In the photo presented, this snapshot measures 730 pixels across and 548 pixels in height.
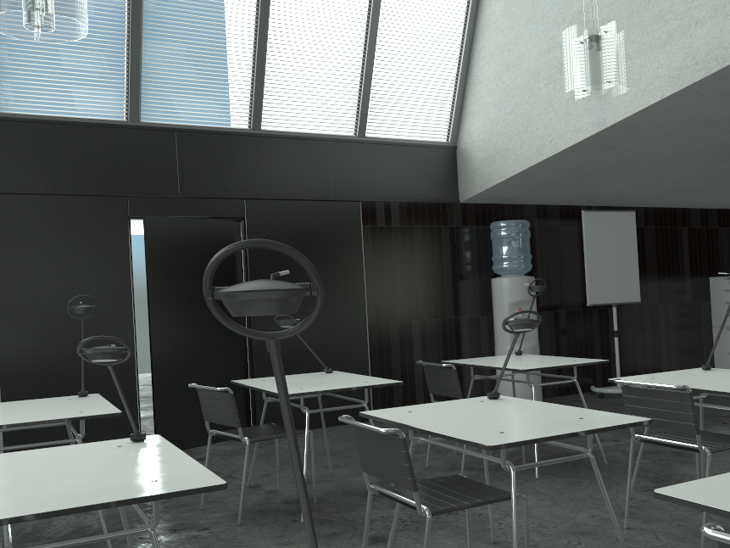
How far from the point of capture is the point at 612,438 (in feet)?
18.0

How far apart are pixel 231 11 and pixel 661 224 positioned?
17.3ft

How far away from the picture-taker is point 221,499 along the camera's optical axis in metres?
4.31

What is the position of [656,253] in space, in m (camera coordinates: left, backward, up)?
(-3.29, -8.43, 0.23)

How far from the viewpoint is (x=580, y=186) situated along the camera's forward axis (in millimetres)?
7152

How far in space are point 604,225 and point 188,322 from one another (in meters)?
4.23

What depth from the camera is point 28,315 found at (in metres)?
5.50

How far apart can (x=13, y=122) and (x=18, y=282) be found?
1.16m

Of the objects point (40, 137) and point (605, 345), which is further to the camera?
point (605, 345)

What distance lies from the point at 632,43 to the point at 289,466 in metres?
3.81

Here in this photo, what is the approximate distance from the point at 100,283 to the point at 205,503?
222cm

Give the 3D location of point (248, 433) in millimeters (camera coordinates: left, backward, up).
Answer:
(634, -4103, -869)

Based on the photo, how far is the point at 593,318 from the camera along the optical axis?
795cm

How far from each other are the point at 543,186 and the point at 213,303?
21.0 feet

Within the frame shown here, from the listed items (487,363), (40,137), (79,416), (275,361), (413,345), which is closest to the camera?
(275,361)

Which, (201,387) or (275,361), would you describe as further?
(201,387)

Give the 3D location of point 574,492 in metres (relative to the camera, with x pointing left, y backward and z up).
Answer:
(-1.15, -4.08, -1.20)

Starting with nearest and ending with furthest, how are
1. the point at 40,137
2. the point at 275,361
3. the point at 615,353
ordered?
the point at 275,361
the point at 40,137
the point at 615,353

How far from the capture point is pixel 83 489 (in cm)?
196

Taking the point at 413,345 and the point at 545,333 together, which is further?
the point at 545,333

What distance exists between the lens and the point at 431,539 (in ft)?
11.3

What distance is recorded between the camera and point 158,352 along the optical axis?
5.68 metres

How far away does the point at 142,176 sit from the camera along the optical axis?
5.91 meters
